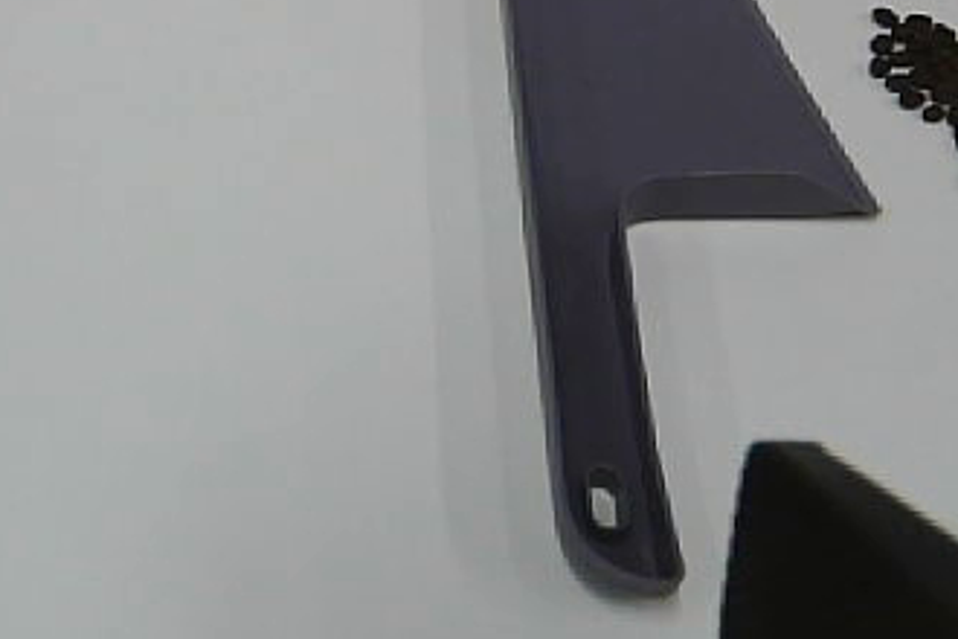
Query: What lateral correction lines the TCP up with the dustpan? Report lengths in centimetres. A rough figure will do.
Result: right: 13
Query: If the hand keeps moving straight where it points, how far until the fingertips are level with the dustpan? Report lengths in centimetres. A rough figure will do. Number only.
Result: 38
